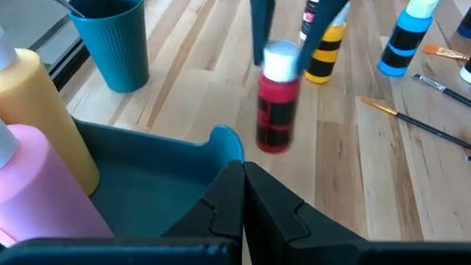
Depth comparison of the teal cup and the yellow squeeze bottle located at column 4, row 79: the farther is the teal cup.
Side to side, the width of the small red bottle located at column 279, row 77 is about 3.0 cm.
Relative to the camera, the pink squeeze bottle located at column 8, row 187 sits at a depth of 13.5 cm.
